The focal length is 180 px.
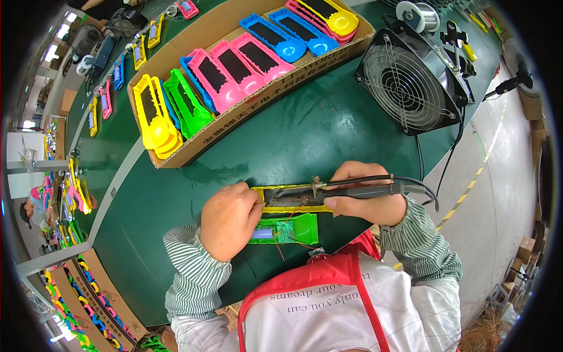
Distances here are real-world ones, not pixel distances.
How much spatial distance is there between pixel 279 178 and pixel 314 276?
16.4cm

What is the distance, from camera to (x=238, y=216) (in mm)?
215

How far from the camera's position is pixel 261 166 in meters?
0.30

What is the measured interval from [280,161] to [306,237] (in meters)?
0.14

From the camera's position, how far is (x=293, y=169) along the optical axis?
0.30 meters

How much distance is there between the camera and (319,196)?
0.732 ft

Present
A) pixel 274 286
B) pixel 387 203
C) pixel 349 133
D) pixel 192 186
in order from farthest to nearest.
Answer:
pixel 192 186 > pixel 349 133 > pixel 274 286 > pixel 387 203

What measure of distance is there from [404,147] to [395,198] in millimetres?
158

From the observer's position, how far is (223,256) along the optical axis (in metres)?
0.20

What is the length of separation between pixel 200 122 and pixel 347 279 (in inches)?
12.54

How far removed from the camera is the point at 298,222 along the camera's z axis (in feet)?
0.97

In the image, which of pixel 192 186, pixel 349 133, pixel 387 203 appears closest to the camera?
pixel 387 203

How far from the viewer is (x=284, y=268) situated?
312 mm

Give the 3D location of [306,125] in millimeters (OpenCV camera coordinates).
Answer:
(45, -92, 290)

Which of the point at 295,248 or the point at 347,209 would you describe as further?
the point at 295,248

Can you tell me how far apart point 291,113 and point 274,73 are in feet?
0.26

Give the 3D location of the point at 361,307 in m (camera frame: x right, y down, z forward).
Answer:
(0.106, 0.165, 0.174)

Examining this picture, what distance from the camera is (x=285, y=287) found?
0.23 m

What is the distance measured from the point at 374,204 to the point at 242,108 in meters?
0.21

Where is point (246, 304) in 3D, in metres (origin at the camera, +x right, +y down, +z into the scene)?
(-0.048, 0.184, 0.219)

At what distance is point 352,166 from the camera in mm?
200

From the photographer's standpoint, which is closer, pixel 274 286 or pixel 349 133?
pixel 274 286

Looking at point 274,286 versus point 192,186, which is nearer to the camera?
point 274,286
